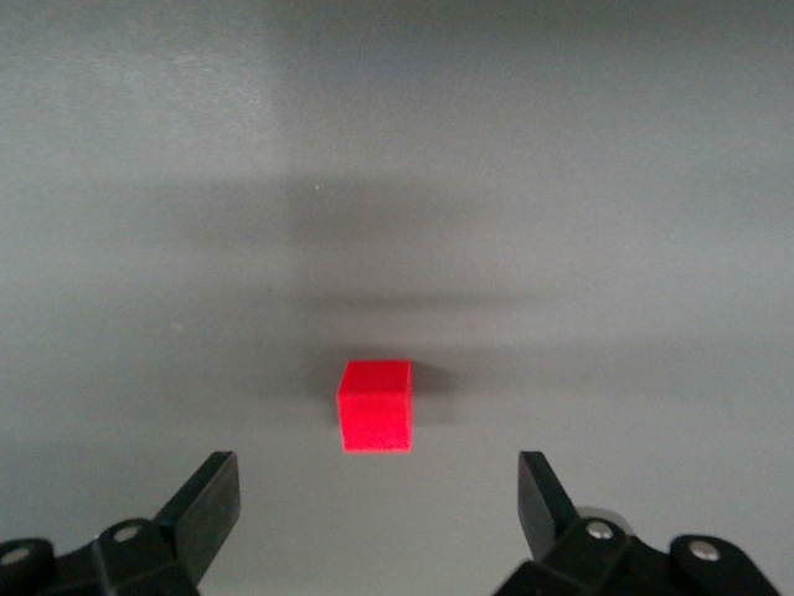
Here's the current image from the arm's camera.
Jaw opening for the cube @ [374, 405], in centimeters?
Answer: 3.7 centimetres
